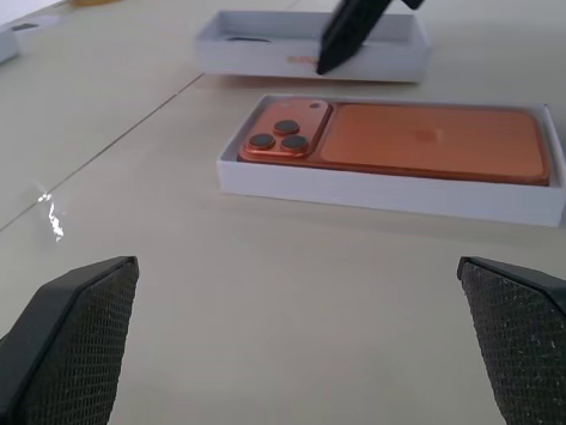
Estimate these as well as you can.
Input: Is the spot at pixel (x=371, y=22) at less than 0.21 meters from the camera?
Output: no
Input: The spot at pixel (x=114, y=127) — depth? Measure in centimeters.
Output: The spot at pixel (x=114, y=127) sits about 36.2 centimeters away.
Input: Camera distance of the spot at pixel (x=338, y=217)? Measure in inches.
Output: It's 9.8 inches away.
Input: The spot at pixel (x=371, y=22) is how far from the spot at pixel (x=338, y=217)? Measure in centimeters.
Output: The distance is about 16.6 centimeters.
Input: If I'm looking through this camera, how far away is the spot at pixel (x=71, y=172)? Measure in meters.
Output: Its depth is about 0.312 meters.
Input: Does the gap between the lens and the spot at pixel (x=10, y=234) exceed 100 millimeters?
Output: yes
